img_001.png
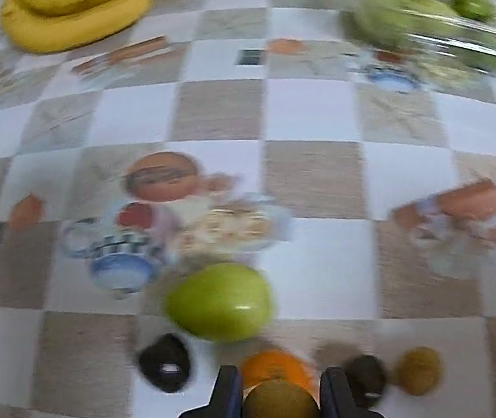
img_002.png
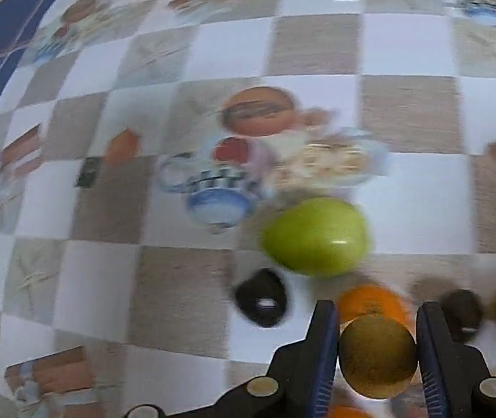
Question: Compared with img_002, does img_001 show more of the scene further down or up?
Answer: Up.

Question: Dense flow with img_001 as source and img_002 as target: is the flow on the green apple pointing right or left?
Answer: Right.

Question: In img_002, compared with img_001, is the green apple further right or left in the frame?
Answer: Right.

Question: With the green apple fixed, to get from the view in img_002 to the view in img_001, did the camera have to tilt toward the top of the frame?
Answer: Yes.

